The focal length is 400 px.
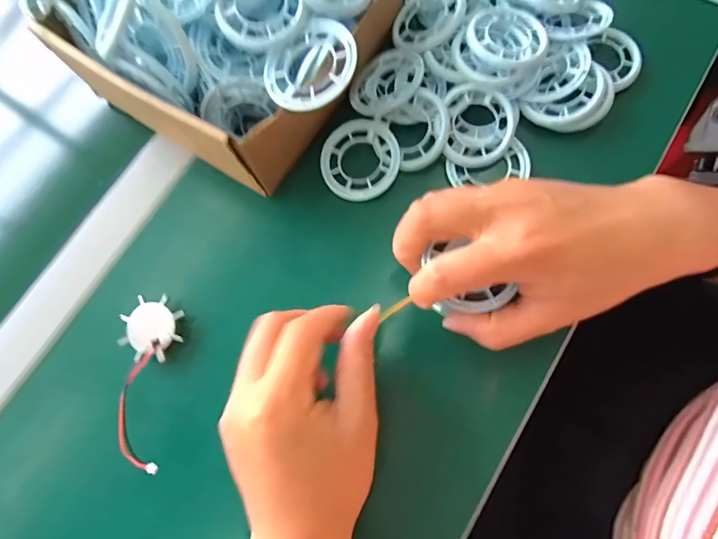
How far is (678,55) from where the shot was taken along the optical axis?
0.305 meters

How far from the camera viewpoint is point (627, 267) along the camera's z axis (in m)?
0.202

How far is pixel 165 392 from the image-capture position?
27.3 centimetres

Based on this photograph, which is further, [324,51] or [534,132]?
[534,132]

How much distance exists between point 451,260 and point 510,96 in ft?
0.531

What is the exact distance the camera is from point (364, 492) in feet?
0.678

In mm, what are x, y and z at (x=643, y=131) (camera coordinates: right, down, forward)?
(207, -100, 294)

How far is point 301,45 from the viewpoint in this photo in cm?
24.6

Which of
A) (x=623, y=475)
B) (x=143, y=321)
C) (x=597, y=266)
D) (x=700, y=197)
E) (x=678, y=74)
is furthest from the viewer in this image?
(x=623, y=475)

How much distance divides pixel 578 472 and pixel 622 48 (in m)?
0.346

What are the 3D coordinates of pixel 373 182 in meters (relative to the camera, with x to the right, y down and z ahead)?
(0.011, -0.063, 0.293)

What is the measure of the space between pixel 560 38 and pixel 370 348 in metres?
0.259

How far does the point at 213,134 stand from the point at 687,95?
0.334m

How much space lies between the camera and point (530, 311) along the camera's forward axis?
213 millimetres

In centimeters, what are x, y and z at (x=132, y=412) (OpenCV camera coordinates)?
(-15.4, 9.6, 27.2)

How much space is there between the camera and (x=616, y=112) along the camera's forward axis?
0.298 metres

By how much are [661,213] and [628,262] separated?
3.3 centimetres

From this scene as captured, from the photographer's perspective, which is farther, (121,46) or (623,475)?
(623,475)

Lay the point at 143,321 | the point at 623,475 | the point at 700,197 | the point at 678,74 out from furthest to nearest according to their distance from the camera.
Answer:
the point at 623,475
the point at 678,74
the point at 143,321
the point at 700,197

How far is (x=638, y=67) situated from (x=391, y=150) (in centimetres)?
19.0

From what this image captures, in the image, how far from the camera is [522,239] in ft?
0.626

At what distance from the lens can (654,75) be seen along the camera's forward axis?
299mm

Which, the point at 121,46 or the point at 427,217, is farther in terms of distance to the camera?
the point at 121,46
